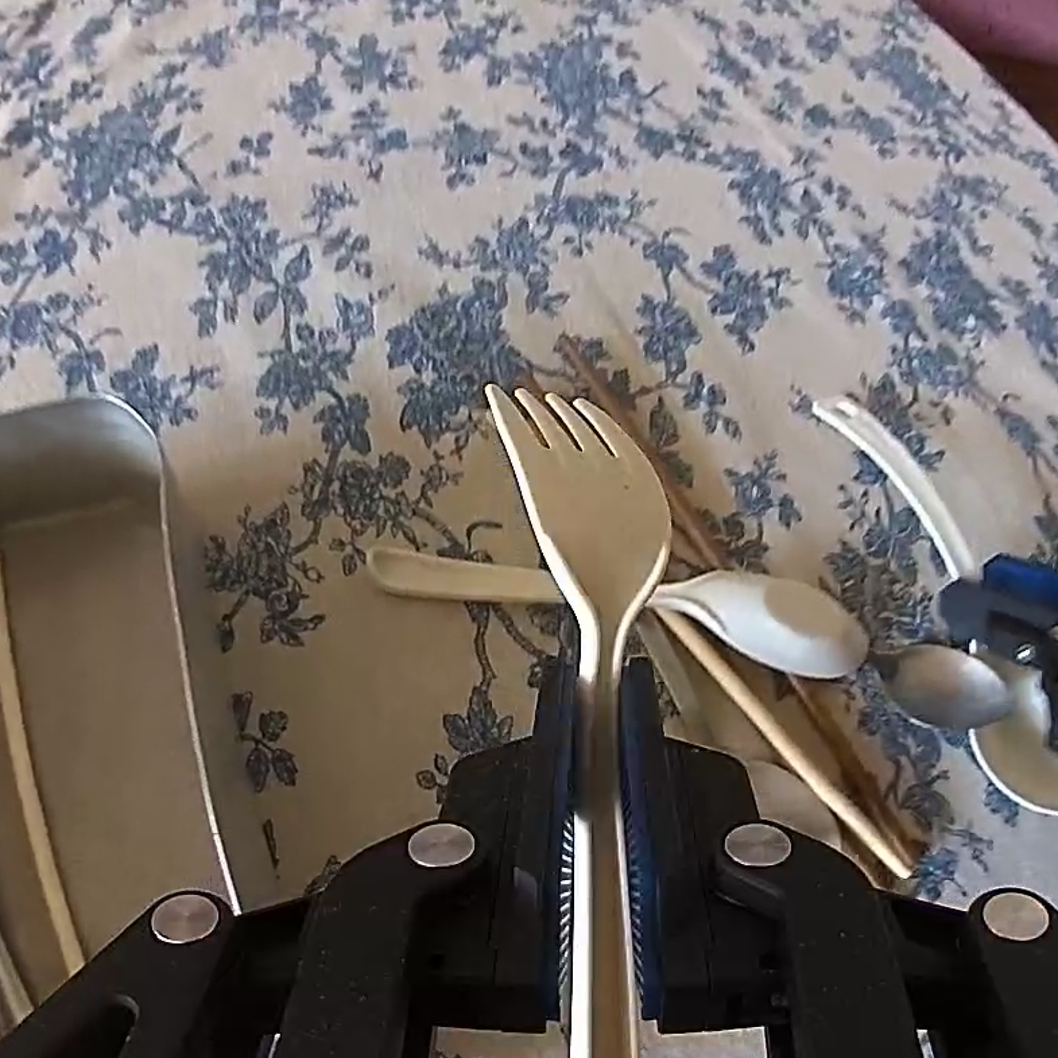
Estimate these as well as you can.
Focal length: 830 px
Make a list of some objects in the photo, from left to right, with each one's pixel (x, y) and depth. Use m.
- wooden chopstick: [696, 537]; 0.261 m
- white spoon: [781, 797]; 0.222 m
- white spoon: [783, 624]; 0.232 m

